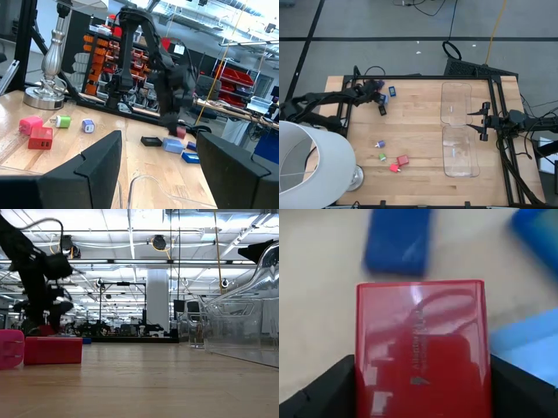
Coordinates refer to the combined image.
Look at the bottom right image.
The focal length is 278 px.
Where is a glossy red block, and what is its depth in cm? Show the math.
Position in the image: (424, 364)
Edge pixels: (355, 370), (490, 365)
Apparent size = sqrt((490 - 355)**2 + (370 - 365)**2) = 135 px
Actual size ~ 4.3 cm
Depth = focal length * actual size / apparent size = 278 * 4.3 / 135 = 8.9 cm
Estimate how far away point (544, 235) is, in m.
0.16
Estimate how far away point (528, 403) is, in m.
0.07
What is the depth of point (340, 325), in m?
0.17
